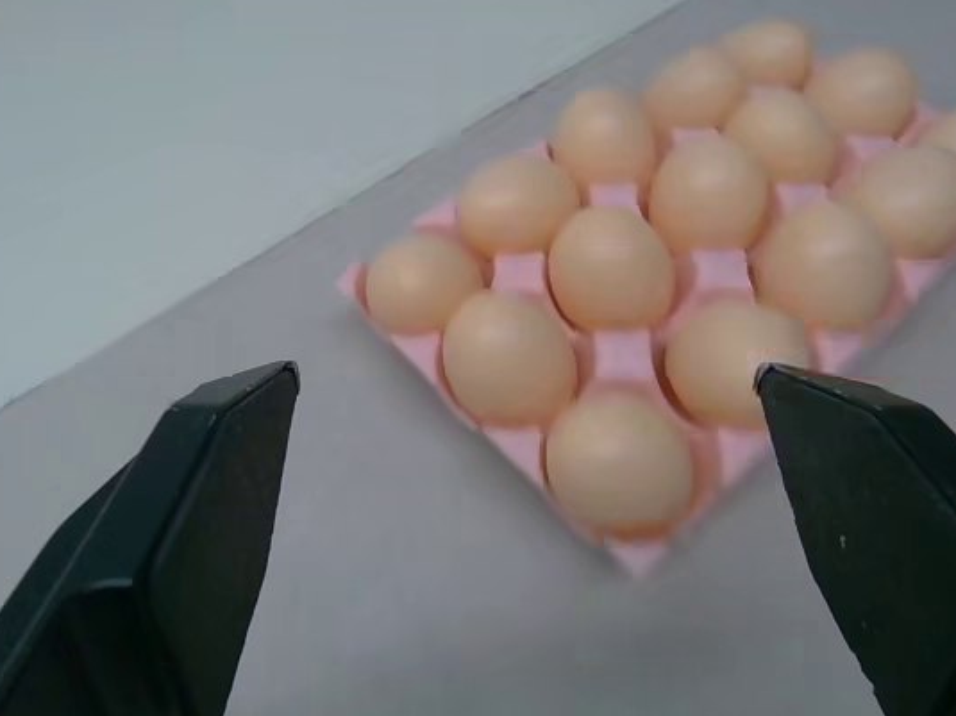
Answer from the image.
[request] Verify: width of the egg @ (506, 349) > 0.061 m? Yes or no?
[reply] No.
